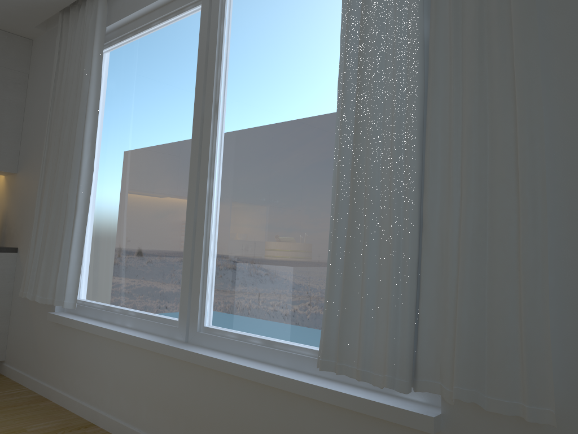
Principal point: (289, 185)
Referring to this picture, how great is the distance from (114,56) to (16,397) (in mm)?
2343

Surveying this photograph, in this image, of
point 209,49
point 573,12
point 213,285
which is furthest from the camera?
point 209,49

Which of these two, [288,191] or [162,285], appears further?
[162,285]

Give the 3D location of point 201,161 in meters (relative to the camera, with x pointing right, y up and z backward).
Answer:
(-0.46, 0.13, -2.60)

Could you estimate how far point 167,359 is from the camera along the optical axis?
2.47 m

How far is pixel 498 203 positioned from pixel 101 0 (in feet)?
9.75

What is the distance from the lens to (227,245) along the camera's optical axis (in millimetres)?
2429

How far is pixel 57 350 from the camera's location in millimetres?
3250

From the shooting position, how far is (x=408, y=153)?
1.61 m

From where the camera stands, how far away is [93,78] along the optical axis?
3.29m

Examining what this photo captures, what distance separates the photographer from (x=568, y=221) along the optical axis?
1376 millimetres

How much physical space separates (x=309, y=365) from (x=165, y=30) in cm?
215

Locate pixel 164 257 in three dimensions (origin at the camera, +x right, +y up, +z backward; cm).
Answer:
(-69, -40, -276)

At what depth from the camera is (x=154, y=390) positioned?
2512 millimetres

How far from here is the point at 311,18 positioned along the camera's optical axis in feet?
7.37

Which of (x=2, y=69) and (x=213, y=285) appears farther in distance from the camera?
(x=2, y=69)

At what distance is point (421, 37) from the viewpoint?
1659 mm

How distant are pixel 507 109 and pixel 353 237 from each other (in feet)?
2.06

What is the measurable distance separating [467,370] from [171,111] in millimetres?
2132

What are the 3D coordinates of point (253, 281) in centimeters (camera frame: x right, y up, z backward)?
(-16, -44, -228)

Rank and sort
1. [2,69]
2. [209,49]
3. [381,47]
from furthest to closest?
[2,69] → [209,49] → [381,47]

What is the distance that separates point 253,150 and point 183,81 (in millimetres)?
764

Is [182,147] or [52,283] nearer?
[182,147]
